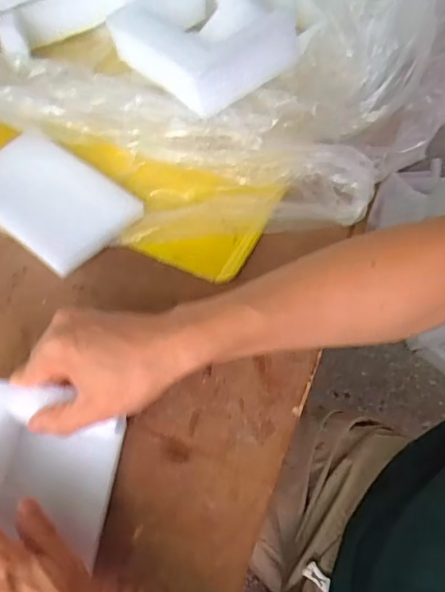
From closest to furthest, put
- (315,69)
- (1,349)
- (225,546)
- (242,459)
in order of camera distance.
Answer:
(225,546) → (242,459) → (1,349) → (315,69)

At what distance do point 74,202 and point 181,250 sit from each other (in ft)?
0.410

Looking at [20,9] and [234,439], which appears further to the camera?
[20,9]

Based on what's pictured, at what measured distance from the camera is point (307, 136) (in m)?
0.492

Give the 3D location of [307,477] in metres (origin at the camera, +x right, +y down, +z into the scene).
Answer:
(0.094, 0.203, 0.532)

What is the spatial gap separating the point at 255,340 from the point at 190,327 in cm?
4.7

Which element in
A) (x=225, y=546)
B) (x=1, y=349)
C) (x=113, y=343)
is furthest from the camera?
(x=1, y=349)

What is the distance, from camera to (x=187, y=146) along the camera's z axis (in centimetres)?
49.8

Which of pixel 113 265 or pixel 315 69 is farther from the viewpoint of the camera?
pixel 315 69

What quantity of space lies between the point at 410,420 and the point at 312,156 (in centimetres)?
97.4

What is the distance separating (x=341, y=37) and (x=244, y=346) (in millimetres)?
397

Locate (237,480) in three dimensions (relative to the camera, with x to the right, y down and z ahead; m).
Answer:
(0.011, 0.147, 0.373)

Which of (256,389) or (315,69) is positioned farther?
(315,69)

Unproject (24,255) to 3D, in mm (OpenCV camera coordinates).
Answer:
(-195, -38, 470)

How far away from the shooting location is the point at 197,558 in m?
0.339

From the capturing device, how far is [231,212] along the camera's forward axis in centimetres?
49.3

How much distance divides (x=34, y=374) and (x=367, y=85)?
459 mm

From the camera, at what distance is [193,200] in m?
0.513

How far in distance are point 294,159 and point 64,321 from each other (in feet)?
0.966

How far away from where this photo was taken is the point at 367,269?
0.351m

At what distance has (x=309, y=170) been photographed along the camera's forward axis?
0.513 meters

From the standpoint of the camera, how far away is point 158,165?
1.671 feet

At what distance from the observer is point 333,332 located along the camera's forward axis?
361mm
